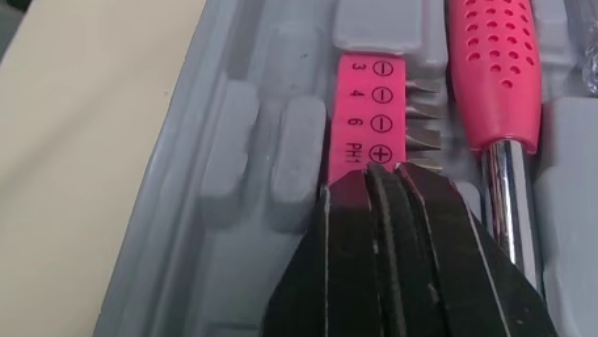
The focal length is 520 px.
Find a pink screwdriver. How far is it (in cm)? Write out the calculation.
Location: (493, 53)
Edge pixels: (454, 87), (541, 74)
Size in pixels = √((541 − 454)² + (87 − 74)²) = 88 px
Real size ≈ 2.0 cm
Depth = focal length × real size ÷ size in pixels = 520 × 2.0 ÷ 88 = 11.8 cm
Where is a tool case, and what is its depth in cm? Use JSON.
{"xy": [235, 177], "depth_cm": 10.2}
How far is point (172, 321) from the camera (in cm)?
8.9
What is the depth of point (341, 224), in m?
0.071
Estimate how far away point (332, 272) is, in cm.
6.3
